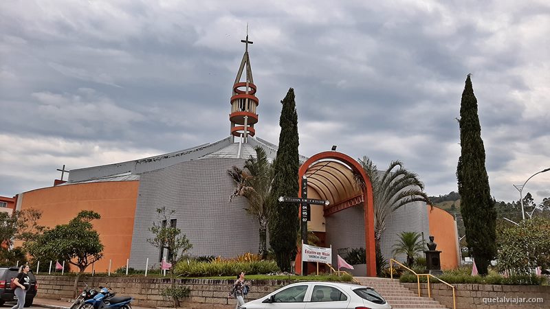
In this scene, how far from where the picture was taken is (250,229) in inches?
998

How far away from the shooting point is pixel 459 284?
53.3ft

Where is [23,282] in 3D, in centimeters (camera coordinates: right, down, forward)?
(-737, 375, 1242)

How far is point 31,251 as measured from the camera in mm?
21266

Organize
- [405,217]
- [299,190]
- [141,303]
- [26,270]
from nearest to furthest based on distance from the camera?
[26,270], [141,303], [299,190], [405,217]

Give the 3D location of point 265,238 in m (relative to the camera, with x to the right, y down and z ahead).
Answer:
(-0.56, 4.77, 24.06)

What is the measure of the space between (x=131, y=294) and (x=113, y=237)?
10.9 m

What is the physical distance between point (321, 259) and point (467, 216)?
695 cm

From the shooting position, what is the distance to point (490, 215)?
743 inches

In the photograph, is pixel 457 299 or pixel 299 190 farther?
pixel 299 190

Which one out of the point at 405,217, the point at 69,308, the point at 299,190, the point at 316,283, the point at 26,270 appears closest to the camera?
the point at 316,283

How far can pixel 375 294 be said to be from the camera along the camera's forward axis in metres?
9.96

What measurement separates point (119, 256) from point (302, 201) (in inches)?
609

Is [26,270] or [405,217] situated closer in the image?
[26,270]

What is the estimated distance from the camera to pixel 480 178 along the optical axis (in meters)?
19.3

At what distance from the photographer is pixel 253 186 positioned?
24.6 m

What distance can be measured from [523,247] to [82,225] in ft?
65.8

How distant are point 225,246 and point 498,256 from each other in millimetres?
14237

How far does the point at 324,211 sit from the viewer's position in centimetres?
2973

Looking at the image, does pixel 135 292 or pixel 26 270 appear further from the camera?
pixel 135 292

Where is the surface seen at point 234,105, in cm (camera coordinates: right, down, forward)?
(-378, -455, 3928)

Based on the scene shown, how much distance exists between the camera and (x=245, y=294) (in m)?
15.6

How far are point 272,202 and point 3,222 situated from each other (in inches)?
711
